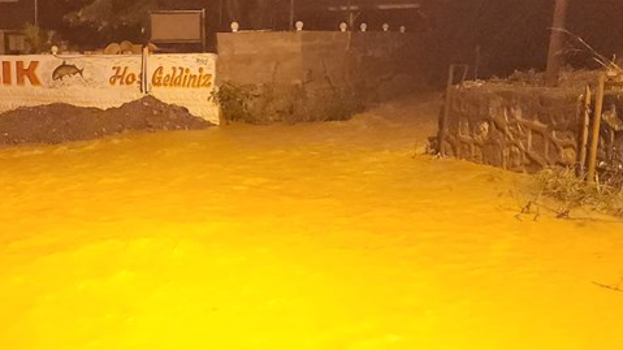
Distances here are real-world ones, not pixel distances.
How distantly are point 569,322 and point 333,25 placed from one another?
20.5 m

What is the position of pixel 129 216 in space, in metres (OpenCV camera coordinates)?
(-2.05, 0.47, 9.43)

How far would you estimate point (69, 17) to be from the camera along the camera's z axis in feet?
84.1

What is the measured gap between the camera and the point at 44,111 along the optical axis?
1640 cm

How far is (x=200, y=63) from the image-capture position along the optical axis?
16.6m

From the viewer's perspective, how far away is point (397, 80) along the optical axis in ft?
67.8

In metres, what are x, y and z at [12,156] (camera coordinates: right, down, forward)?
(-4.96, -0.31, 13.72)

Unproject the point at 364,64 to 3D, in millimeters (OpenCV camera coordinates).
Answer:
(1127, -2410, 19115)

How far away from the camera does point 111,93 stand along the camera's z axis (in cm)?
1686

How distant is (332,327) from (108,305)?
1791 mm

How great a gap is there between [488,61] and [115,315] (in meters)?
18.2

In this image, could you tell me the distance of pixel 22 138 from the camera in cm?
1537

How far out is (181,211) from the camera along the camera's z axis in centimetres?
971

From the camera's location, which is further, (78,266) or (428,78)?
(428,78)

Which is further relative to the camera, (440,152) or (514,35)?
(514,35)

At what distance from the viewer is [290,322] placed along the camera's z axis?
249 inches

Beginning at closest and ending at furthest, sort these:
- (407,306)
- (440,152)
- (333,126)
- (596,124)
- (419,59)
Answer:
(407,306) < (596,124) < (440,152) < (333,126) < (419,59)

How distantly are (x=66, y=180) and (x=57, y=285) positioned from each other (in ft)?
15.9

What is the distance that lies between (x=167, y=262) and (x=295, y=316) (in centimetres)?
176

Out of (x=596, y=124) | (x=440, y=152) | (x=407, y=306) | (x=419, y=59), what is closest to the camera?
(x=407, y=306)

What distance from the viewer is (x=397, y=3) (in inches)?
1064

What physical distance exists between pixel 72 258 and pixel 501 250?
4018 mm

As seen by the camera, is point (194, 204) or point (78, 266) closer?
point (78, 266)
